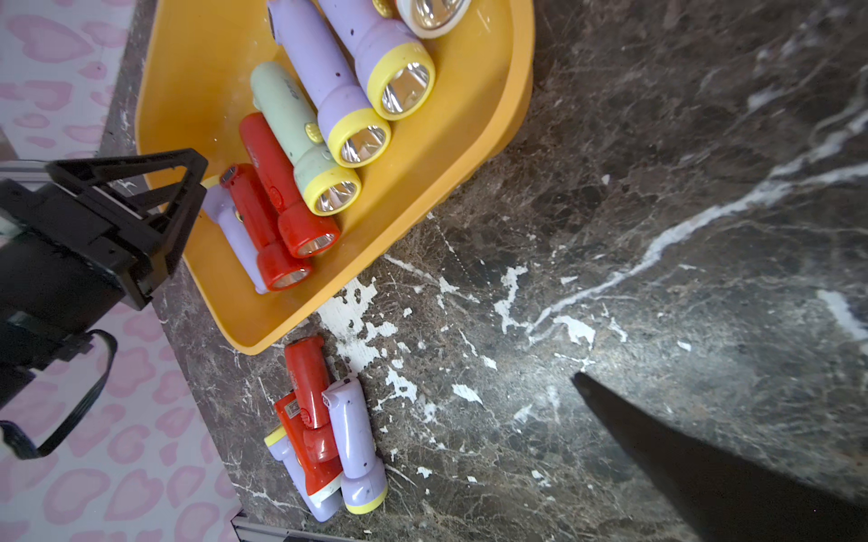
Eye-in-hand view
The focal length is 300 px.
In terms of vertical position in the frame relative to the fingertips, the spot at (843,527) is further down.
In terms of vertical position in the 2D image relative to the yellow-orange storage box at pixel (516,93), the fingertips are further down.
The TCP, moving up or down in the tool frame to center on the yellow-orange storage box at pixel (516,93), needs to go 92 mm up.
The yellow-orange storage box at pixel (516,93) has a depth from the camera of 111 mm.
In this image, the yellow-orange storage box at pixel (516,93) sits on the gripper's right.
